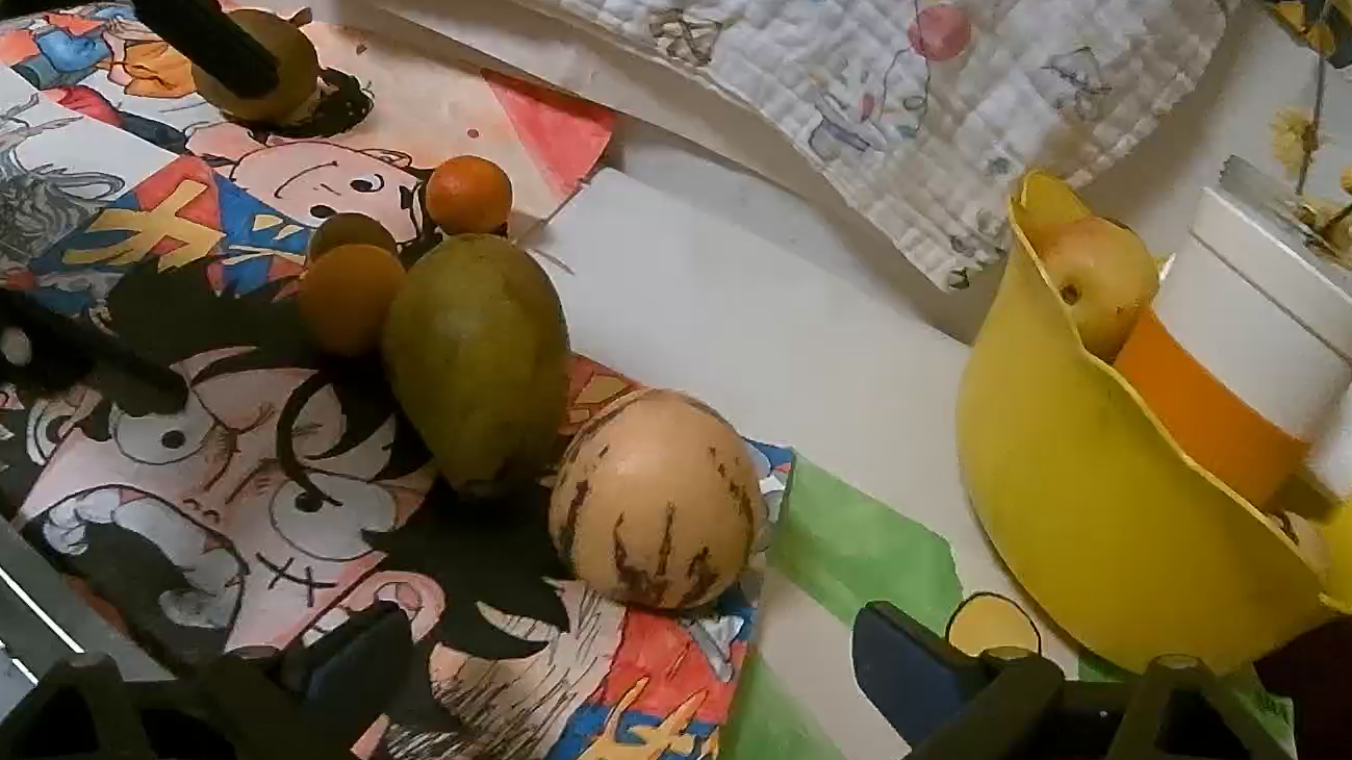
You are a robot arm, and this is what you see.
The span of the striped fruit at column 656, row 504 from edge to edge is 5.0 cm.
Out of the striped fruit at column 656, row 504 and the pale fruit at column 1101, row 269, the one further from the camera is the pale fruit.
